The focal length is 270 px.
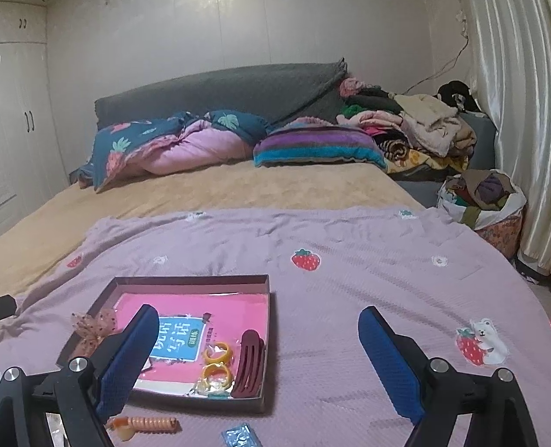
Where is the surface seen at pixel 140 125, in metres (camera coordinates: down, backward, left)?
(-0.582, -1.335, 0.773)

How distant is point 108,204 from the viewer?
1.000 metres

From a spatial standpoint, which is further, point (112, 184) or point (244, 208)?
point (112, 184)

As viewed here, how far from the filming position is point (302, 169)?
115.5 centimetres

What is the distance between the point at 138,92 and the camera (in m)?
1.892

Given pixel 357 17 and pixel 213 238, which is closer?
pixel 213 238

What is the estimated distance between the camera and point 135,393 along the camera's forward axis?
0.786 feet

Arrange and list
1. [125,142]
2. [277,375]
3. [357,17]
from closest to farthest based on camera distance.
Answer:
[277,375] → [125,142] → [357,17]

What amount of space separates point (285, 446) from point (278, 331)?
17.4cm

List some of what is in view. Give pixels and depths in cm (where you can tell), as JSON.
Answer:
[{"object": "lilac blanket", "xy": [370, 265], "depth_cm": 48.4}, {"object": "blue packet", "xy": [244, 445], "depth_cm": 19.5}, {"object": "sheer dotted bow", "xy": [93, 328], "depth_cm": 31.7}, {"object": "orange spiral tie", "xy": [148, 425]}, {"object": "dark red hair clip", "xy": [248, 363], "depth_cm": 30.3}, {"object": "shallow box tray", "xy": [191, 280], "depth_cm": 44.5}]

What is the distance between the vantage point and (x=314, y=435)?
0.711ft

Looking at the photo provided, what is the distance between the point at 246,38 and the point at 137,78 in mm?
1031

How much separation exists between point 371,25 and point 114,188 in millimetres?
2341

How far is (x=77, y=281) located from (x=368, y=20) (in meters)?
2.594

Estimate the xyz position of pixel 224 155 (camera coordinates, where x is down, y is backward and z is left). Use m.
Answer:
(-0.355, -1.350, 0.260)

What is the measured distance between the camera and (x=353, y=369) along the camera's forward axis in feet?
0.956

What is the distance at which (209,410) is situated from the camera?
0.812ft

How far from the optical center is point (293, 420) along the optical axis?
0.777 feet
